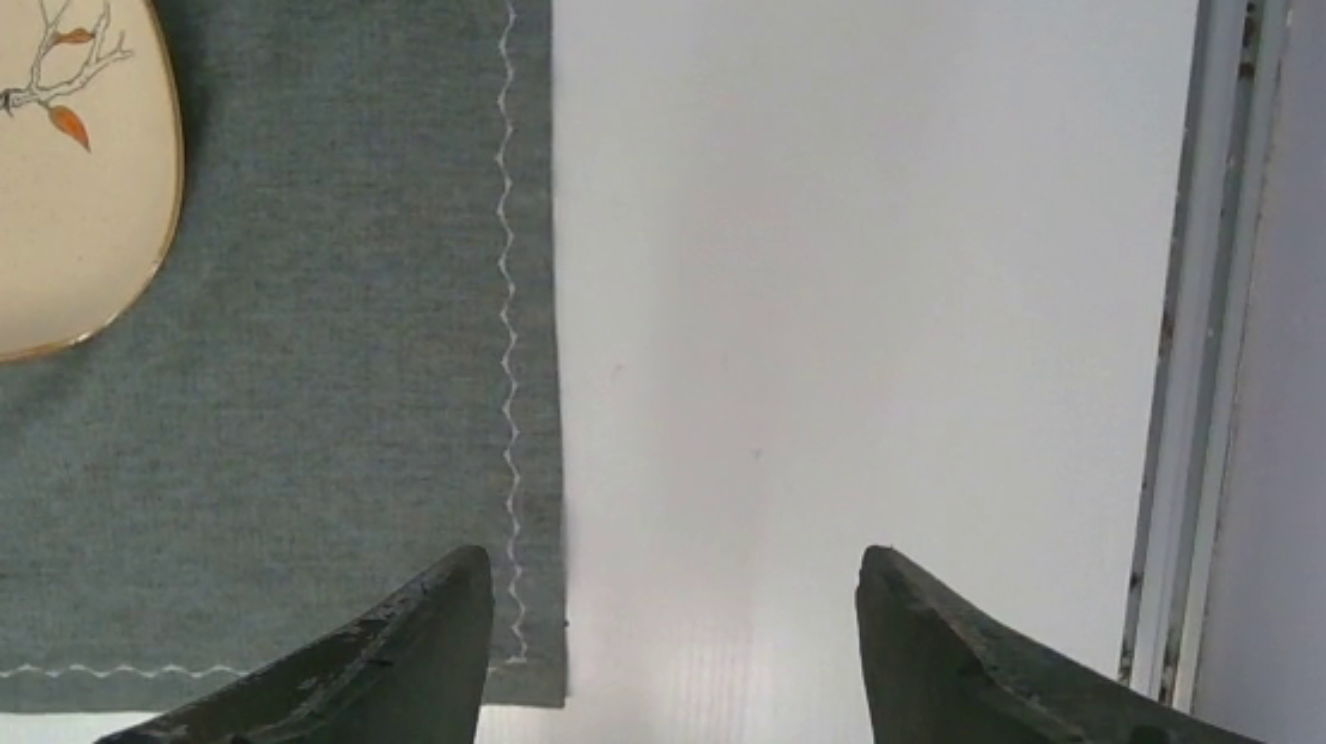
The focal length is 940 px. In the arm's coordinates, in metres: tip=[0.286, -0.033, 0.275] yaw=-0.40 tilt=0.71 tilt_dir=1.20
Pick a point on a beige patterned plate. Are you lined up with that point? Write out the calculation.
Beige patterned plate: at (46, 132)
Spot straight below the gripper: (685, 383)
Error right in the picture: about -0.267 m
Error up in the picture: about 0.104 m
Picture right, in the arm's axes = (cos(yaw), sin(yaw)) = (cos(-0.40), sin(-0.40)) = (0.921, -0.389)
Picture up, in the arm's axes = (-sin(yaw), cos(yaw)) = (0.389, 0.921)
Move = error right * picture right + error up * picture up = -0.267 * (0.921, -0.389) + 0.104 * (0.389, 0.921) = (-0.205, 0.200) m
Target = tip + move = (0.286, -0.033) + (-0.205, 0.200) = (0.081, 0.167) m
Distance to move = sqrt((-0.205)^2 + 0.200^2) = 0.286 m
Lined up (within 0.02 m)? 0.286 >= 0.02, so no
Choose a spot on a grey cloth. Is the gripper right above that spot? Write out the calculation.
Grey cloth: at (163, 503)
Spot straight below the gripper: (685, 383)
Error right in the picture: about -0.237 m
Error up in the picture: about -0.056 m
Picture right, in the arm's axes = (cos(yaw), sin(yaw)) = (cos(-0.40), sin(-0.40)) = (0.921, -0.389)
Picture up, in the arm's axes = (-sin(yaw), cos(yaw)) = (0.389, 0.921)
Move = error right * picture right + error up * picture up = -0.237 * (0.921, -0.389) + (-0.056) * (0.389, 0.921) = (-0.240, 0.041) m
Target = tip + move = (0.286, -0.033) + (-0.240, 0.041) = (0.046, 0.008) m
Distance to move = sqrt((-0.240)^2 + 0.041^2) = 0.243 m
Lined up (within 0.02 m)? 0.243 >= 0.02, so no
